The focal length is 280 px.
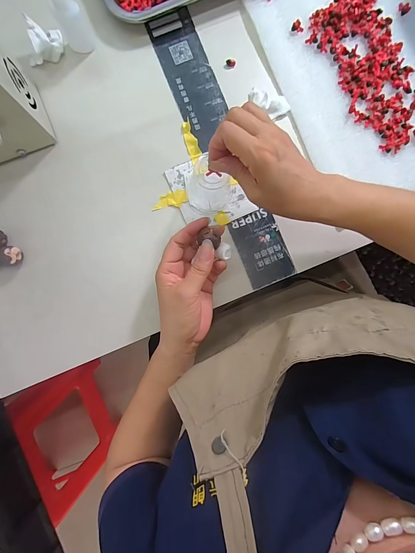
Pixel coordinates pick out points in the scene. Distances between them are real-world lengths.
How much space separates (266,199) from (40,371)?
329 mm

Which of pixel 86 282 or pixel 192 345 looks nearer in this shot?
pixel 192 345

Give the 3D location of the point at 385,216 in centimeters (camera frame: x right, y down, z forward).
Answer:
(17.0, -5.7, 27.0)

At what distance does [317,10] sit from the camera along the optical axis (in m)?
0.356

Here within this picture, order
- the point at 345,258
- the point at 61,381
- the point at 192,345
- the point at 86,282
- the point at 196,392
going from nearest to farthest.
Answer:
the point at 196,392 < the point at 192,345 < the point at 86,282 < the point at 345,258 < the point at 61,381

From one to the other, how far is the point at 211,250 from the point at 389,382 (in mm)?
187

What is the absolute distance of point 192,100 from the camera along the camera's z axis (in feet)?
1.183

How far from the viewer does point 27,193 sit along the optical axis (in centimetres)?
35.5

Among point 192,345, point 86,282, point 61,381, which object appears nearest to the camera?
point 192,345

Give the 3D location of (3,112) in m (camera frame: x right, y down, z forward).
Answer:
(-0.205, -0.165, 0.283)

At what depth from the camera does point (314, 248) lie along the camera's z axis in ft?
1.173

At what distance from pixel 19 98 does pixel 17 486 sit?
0.704m

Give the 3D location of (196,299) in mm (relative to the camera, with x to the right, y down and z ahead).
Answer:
(-11, 23, 285)

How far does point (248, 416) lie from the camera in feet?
0.784

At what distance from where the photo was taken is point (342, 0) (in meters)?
0.353

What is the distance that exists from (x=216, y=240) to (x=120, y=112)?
22.5 centimetres

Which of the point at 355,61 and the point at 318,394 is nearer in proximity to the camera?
the point at 318,394

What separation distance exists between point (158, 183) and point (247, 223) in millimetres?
124

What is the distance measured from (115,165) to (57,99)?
11.0cm

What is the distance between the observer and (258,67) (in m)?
0.361

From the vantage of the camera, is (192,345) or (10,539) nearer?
(192,345)

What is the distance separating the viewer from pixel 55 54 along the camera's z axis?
0.353 m

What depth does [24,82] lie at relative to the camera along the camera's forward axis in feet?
1.036
